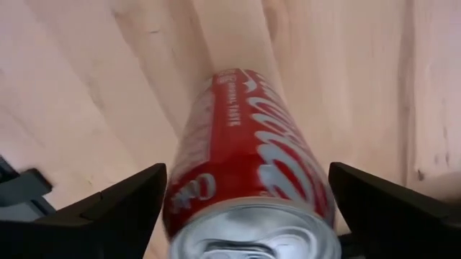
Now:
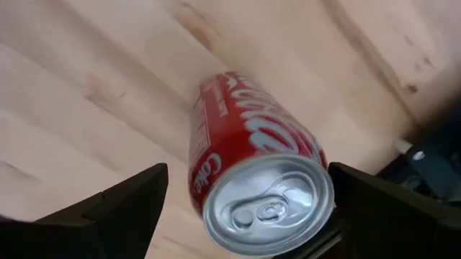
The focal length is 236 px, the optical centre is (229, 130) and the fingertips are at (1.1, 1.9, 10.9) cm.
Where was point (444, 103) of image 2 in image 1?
[445, 200]
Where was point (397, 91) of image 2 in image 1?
[408, 171]
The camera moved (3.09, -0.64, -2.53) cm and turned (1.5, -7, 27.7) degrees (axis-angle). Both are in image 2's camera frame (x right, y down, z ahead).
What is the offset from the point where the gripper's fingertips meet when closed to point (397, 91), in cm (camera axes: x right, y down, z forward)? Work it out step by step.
In image 1: (408, 171)
Lens distortion: small
With the camera's turn undone = (408, 171) rotated by (-1.5, 7, -27.7) degrees = (457, 77)
Disparity in x = 457 - 397 = 60 px
Pixels from centre = 457 - 229 = 228 px
Depth = (focal length * move right - pixels from centre * move ahead) / disparity = (236 * 3.09 - 228 * (-2.53)) / 60 = (729.24 - (-576.84)) / 60 = 1306.08 / 60 = 21.8 cm
Right of the camera ≈ 15.8 cm
Down from the camera ≈ -3.7 cm
From the fingertips = (right, down, depth) - fingertips = (15.8, -3.7, 21.8) - (1.1, 1.9, 10.9) = (14.7, -5.6, 10.9) cm
Between the fingers? no
